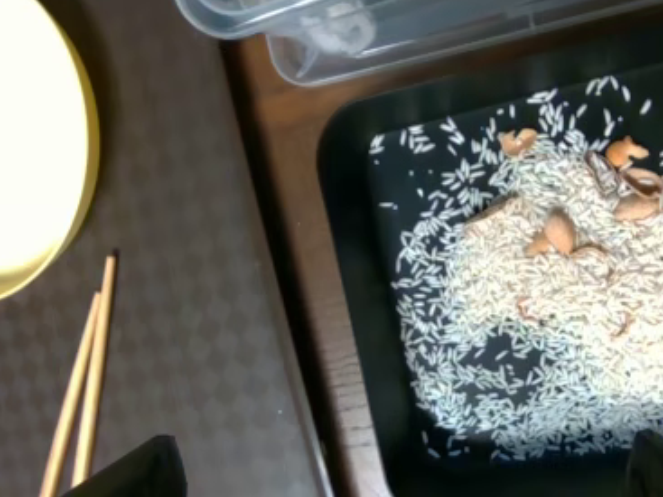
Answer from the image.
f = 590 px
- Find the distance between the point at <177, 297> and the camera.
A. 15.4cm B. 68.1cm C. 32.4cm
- C. 32.4cm
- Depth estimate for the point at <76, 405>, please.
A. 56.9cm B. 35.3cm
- B. 35.3cm
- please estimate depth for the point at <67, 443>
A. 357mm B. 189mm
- A. 357mm
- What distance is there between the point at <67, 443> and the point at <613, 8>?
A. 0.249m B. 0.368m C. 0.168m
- B. 0.368m
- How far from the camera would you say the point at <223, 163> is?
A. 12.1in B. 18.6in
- A. 12.1in
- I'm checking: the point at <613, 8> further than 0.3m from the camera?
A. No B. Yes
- A. No
